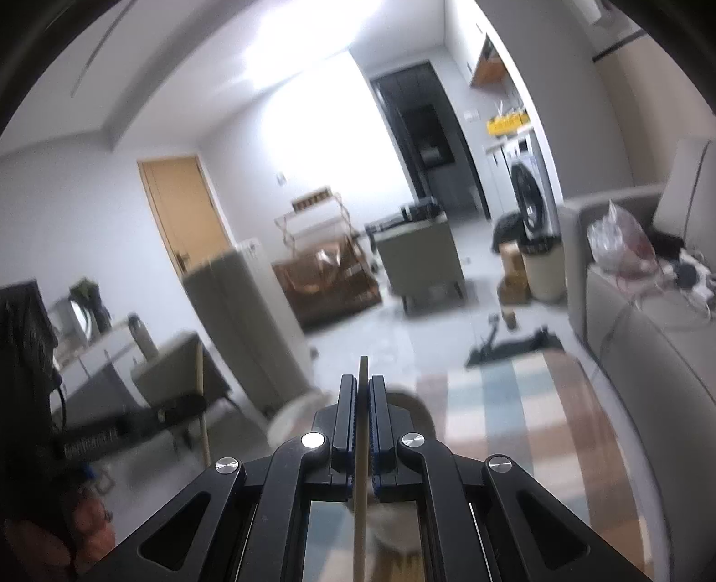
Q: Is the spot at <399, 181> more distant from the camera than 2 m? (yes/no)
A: yes
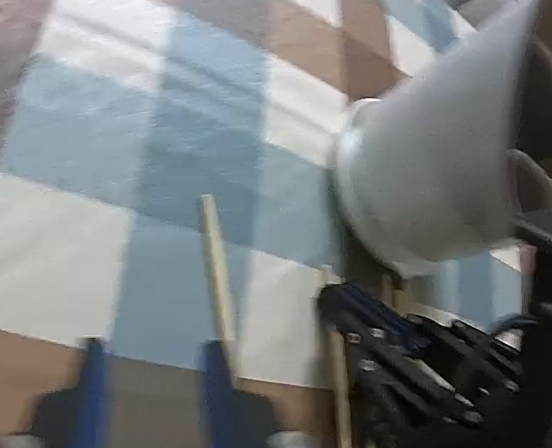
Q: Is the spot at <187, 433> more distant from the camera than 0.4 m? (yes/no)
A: no
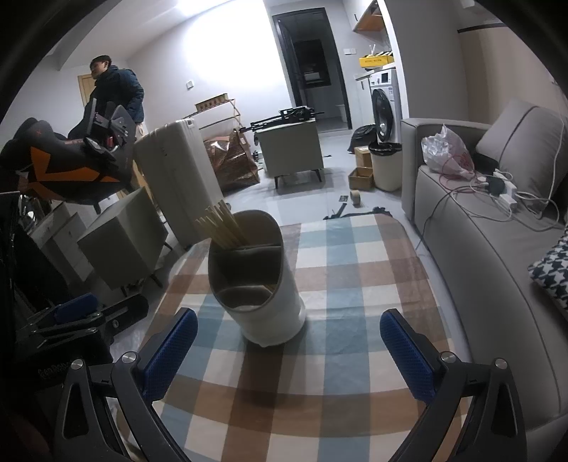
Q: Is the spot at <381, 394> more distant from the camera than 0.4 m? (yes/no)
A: no
